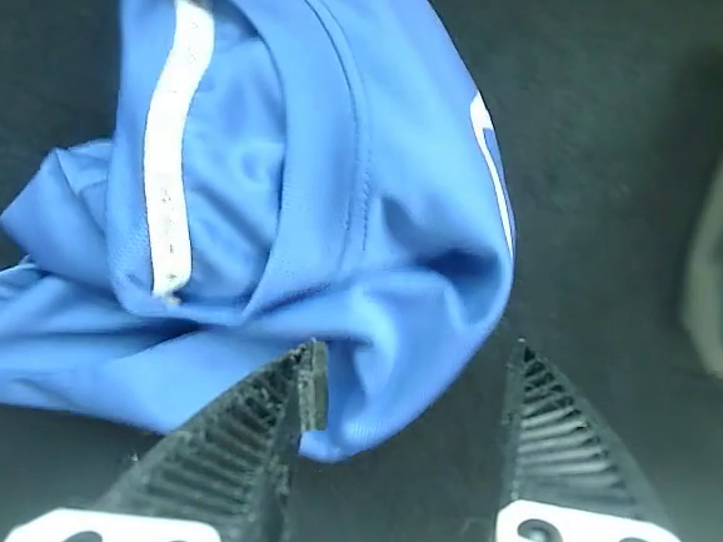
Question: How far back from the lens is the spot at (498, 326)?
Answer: 23.3 centimeters

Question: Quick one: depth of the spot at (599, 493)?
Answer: 8.7 centimeters

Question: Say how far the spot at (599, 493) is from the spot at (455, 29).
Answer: 18.8 centimeters

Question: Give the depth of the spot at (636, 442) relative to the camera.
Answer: 23.5 centimeters

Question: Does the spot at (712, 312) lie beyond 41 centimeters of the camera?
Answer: no

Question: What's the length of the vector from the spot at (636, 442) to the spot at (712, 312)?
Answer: 6.1 centimeters

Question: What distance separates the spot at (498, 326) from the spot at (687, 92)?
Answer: 11.6 centimeters

